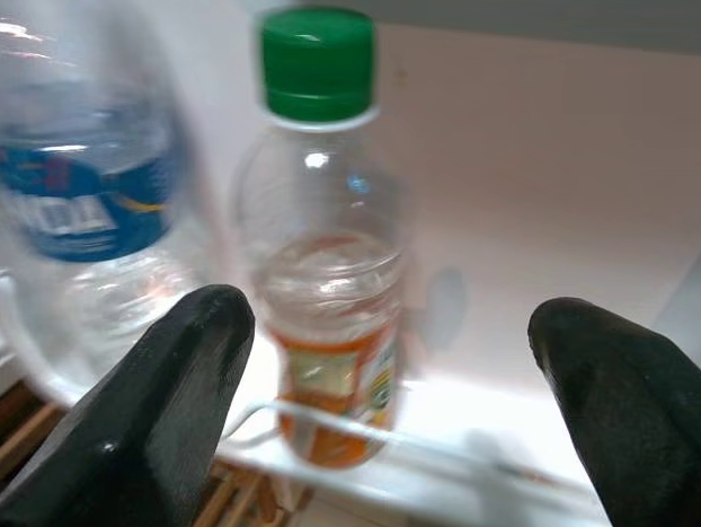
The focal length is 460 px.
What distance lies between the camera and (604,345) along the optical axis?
0.248 feet

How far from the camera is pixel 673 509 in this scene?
0.061 m

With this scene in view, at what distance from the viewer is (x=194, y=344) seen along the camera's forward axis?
72 mm

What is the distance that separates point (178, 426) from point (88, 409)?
1.2 centimetres

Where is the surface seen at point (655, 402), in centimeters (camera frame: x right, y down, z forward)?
(4.3, 2.0, 6.4)

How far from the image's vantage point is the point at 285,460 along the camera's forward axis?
24.0cm

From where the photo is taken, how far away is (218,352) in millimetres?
82

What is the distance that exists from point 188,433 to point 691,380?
0.242ft

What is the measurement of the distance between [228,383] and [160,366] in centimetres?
2.2

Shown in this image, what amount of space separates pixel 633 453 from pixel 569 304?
3.2 centimetres

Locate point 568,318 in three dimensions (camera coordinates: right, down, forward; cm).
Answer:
(4.3, 1.1, 8.9)

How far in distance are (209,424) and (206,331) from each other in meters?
0.016

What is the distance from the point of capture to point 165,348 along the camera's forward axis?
6.9cm

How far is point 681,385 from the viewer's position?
6.3 cm

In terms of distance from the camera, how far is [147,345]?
0.071m

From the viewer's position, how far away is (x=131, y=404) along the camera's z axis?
0.197 ft

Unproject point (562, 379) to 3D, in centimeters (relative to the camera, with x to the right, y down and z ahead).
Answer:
(4.1, 2.2, 8.8)
